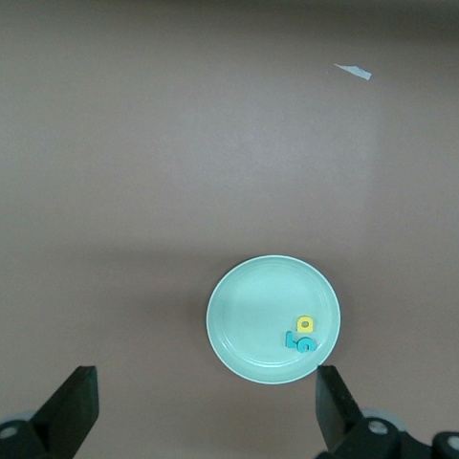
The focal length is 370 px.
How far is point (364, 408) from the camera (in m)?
0.584
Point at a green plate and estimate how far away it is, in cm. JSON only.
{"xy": [265, 306], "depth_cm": 56.6}
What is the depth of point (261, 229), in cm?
55.7
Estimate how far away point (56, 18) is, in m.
0.529
